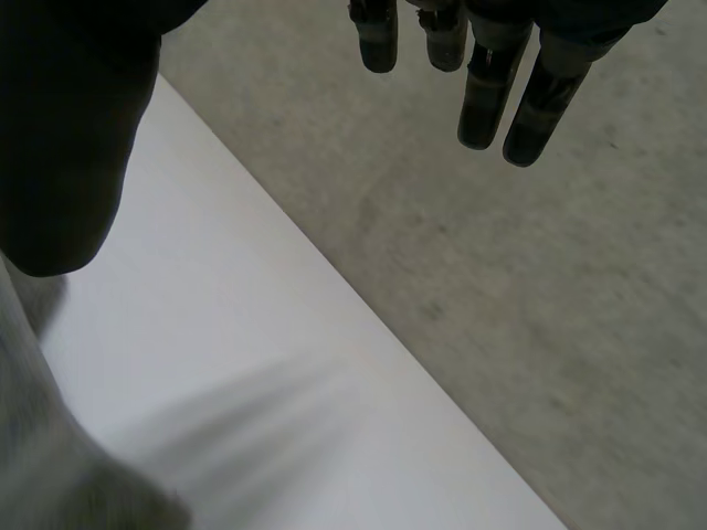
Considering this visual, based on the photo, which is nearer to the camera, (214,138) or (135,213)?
(135,213)

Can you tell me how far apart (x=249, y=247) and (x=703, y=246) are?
1.794 feet

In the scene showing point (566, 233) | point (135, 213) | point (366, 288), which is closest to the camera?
point (135, 213)

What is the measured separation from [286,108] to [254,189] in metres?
0.151

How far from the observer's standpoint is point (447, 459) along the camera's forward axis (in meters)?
0.518

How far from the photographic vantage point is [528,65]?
22.71 inches

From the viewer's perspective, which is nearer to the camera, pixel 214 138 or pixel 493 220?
pixel 493 220

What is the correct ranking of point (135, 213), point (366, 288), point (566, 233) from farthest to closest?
point (366, 288), point (566, 233), point (135, 213)

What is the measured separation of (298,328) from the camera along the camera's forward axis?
50.8cm

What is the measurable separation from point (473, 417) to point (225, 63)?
74.4 cm

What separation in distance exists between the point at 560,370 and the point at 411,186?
0.330 meters

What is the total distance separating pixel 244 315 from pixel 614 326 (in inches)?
17.88

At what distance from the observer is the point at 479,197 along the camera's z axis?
0.613 meters

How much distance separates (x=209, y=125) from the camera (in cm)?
82.6

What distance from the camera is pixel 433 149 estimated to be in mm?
640

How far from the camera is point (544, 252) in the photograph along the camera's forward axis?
0.579 meters

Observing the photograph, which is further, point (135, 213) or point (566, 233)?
point (566, 233)

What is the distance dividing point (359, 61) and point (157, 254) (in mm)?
454

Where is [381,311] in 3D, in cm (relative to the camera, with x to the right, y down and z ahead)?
(5.0, 7.9, 68.4)

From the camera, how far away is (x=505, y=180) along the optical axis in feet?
1.959

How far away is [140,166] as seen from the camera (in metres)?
0.531

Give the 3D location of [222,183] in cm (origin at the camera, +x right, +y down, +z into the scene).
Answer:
(-19.4, -11.9, 66.5)

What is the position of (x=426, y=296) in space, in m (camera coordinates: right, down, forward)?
(0.116, 0.052, 0.653)
